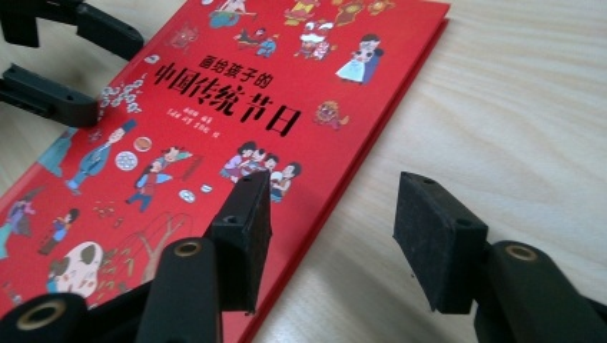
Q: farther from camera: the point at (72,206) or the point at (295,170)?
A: the point at (72,206)
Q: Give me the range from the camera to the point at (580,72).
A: ~12.5 centimetres
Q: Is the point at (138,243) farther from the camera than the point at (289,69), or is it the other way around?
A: the point at (289,69)
